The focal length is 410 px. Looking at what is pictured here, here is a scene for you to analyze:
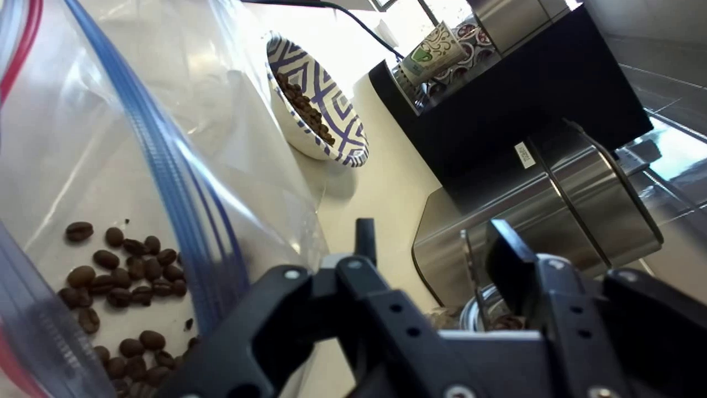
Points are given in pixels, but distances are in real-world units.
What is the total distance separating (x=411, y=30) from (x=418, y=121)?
897 millimetres

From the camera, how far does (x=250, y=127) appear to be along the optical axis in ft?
0.586

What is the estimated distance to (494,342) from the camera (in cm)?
9.4

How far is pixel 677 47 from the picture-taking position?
1.203m

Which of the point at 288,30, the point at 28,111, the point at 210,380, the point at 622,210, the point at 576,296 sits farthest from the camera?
the point at 288,30

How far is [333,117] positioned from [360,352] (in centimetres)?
36.5

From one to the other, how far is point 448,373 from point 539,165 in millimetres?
410

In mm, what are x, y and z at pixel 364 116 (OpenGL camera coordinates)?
(11, 122, -590)

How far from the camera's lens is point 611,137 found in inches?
25.74

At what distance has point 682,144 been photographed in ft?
2.602

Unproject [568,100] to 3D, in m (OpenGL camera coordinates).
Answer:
(0.337, 0.160, -0.646)

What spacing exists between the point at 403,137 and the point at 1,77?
607mm

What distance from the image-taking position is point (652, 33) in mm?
1310

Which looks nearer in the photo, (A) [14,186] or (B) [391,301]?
(B) [391,301]

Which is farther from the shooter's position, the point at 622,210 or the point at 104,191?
the point at 622,210

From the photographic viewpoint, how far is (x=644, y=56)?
4.318 feet

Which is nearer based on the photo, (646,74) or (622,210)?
(622,210)

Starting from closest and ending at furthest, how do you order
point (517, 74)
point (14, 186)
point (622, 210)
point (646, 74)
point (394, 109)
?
point (14, 186), point (622, 210), point (517, 74), point (394, 109), point (646, 74)

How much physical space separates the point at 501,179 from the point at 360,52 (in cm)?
41.8

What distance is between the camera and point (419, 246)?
1.517 ft

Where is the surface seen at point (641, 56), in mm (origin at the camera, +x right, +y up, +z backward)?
(940, 478, -1338)

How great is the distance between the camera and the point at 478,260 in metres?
0.423

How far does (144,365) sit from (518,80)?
652mm
